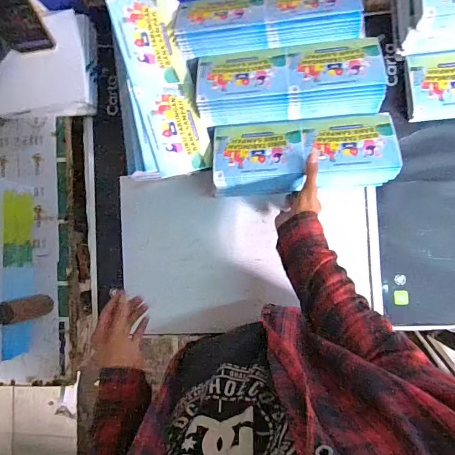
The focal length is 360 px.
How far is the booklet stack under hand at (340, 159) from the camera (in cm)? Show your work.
Edge pixels: (213, 164), (400, 147)
Actual size ≈ 34.0 cm
Size in pixels = √((400 − 213)² + (164 − 147)²) = 188 px
Depth = focal length × actual size ÷ size in pixels = 360 × 34.0 ÷ 188 = 65.1 cm
